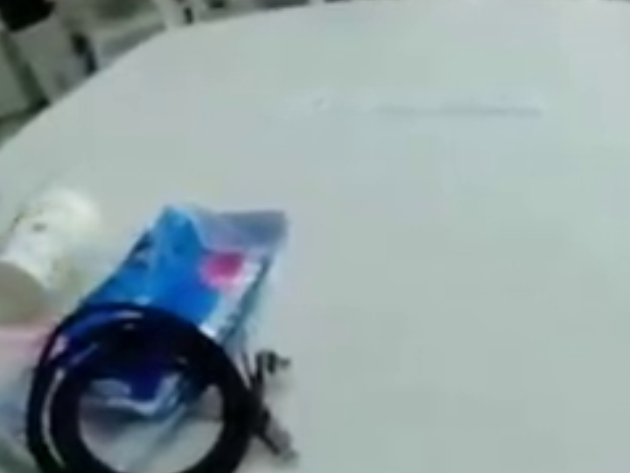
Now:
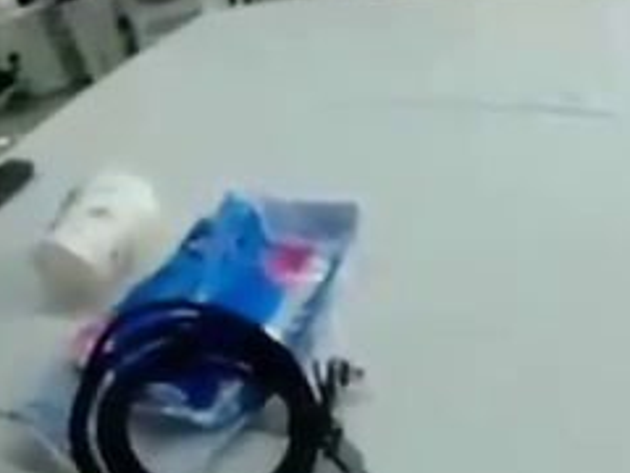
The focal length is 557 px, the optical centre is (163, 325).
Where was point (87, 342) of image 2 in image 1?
[39, 346]
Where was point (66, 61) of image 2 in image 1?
[25, 84]
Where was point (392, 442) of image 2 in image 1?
[321, 426]
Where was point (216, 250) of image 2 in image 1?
[155, 259]
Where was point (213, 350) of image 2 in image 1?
[154, 348]
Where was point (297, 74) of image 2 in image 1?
[242, 91]
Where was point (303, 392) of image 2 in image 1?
[235, 382]
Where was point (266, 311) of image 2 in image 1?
[202, 311]
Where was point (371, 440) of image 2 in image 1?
[298, 421]
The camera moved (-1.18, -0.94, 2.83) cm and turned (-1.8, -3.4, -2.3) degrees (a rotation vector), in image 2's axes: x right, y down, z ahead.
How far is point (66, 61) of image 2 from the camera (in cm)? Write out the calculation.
Match in image 1: (25, 84)
Lens distortion: too large to triangulate
Depth by eye ≈ 372.8 cm
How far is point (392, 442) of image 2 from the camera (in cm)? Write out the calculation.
Match in image 1: (321, 426)
Lens distortion: too large to triangulate
Depth by eye ≈ 22.4 cm
